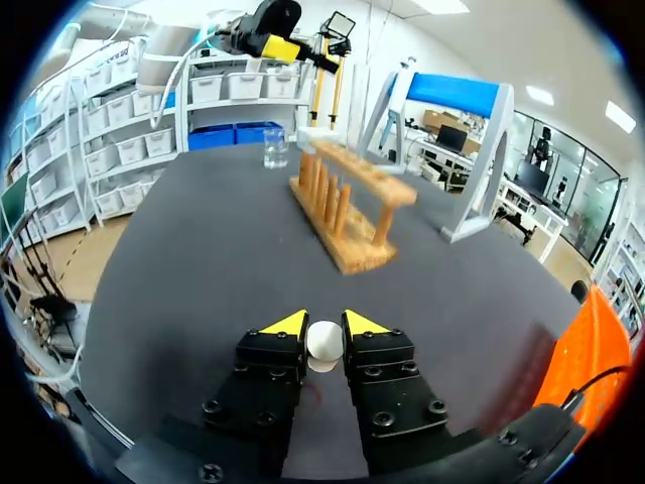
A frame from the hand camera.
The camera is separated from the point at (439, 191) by 48 cm.
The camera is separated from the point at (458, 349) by 15 cm.
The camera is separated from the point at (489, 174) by 131 cm.
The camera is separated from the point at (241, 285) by 19 cm.
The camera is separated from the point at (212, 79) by 119 cm.
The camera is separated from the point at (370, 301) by 19 cm.
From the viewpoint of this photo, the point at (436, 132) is 276 cm away.
